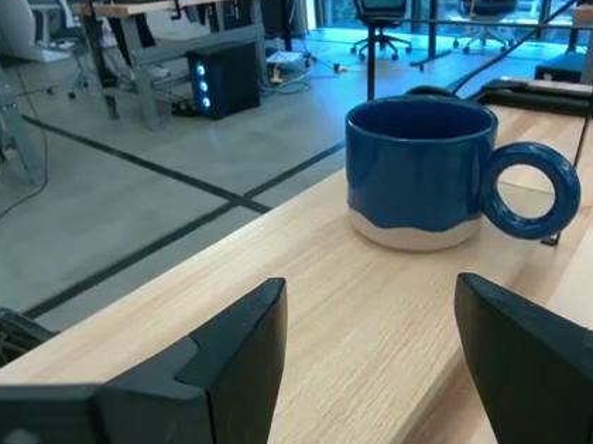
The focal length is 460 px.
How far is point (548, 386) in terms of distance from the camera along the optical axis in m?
0.067

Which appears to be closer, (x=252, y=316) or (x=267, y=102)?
(x=252, y=316)

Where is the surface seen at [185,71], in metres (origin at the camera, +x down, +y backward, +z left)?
(-1.330, -4.071, 0.969)

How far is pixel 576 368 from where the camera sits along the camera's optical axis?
6.0 centimetres

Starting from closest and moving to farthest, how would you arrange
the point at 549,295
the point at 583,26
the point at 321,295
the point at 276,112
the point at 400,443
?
1. the point at 400,443
2. the point at 321,295
3. the point at 549,295
4. the point at 583,26
5. the point at 276,112

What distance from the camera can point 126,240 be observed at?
7.166 feet

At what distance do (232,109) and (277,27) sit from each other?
1.637m

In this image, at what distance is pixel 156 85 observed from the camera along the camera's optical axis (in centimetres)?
392.4

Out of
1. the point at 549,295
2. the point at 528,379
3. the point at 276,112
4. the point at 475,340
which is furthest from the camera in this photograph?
the point at 276,112

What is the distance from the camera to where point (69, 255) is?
2104 mm

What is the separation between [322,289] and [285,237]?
2.83 inches

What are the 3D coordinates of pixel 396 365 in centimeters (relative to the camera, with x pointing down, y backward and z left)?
(7.6, -23.9, -5.3)

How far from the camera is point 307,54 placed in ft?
15.475

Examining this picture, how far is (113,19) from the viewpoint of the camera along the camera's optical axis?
138.70 inches

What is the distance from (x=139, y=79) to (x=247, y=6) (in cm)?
111.5

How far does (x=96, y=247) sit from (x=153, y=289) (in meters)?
2.018

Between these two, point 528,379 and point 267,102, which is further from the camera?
point 267,102

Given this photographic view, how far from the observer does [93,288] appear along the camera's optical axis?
6.188 feet

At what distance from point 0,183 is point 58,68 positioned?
3010 millimetres

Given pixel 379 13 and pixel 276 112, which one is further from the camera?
pixel 379 13

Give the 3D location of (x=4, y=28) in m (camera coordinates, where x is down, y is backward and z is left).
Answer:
(-2.125, -5.167, 3.194)

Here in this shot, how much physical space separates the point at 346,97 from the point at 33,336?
3.855 meters

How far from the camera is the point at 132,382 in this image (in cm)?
6.2
